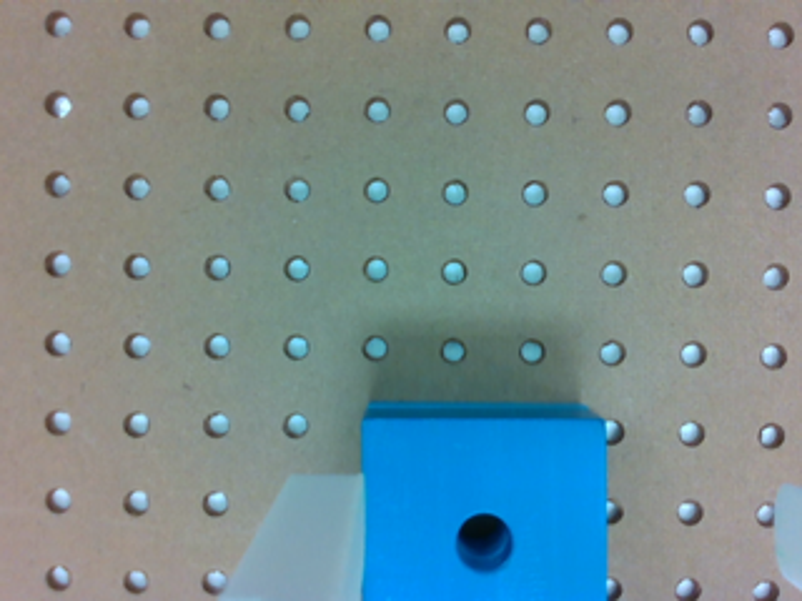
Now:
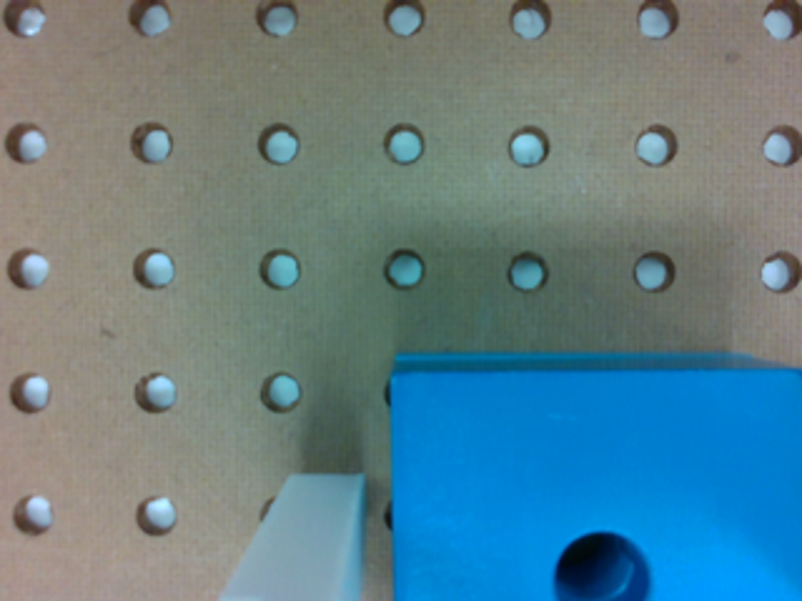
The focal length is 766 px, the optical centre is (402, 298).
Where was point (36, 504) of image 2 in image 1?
[137, 495]
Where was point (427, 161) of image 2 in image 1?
[390, 280]
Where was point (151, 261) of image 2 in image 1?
[215, 341]
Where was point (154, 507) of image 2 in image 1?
[213, 498]
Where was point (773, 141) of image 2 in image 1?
[609, 269]
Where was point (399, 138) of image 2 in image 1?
[373, 265]
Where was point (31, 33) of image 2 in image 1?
[141, 197]
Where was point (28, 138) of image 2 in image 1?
[137, 262]
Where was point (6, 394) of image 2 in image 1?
[120, 425]
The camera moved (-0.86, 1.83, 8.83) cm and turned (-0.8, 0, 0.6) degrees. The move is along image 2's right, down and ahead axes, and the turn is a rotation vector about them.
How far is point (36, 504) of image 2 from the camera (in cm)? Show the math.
Same point in image 1: (137, 495)
Lens distortion: small
With the camera's turn undone = (137, 495) rotated by (0.8, 0, -0.6) degrees = (140, 486)
Shift in x = 140 - 36 = 104 px
Pixels from centre = 140 - 402 = -262 px
Depth = (focal length * move right - pixels from centre * move ahead) / shift = (766 * (-0.86) - (-262) * 8.83) / 104 = (-658.76 - (-2313.46)) / 104 = 1654.7 / 104 = 15.9 cm
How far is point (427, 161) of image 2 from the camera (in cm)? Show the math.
Same point in image 1: (390, 280)
Lens distortion: small
With the camera's turn undone = (390, 280) rotated by (0.8, 0, -0.6) degrees = (390, 269)
Shift in y = 269 - 161 = 108 px
Pixels from centre = 269 - 298 = -29 px
Depth = (focal length * move down - pixels from centre * move ahead) / shift = (766 * 1.83 - (-29) * 8.83) / 108 = (1401.78 - (-256.07)) / 108 = 1657.85 / 108 = 15.4 cm
